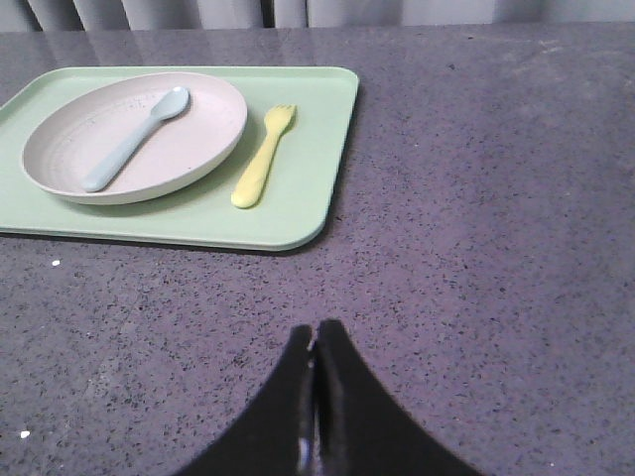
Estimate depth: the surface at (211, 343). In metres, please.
~0.298 metres

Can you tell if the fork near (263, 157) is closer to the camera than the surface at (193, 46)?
yes

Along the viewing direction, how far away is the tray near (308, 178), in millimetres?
~405 millimetres

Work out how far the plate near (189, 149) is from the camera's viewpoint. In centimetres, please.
~44.9 centimetres

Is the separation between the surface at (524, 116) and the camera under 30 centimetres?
no

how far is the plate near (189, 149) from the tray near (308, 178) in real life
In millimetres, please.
~122 millimetres

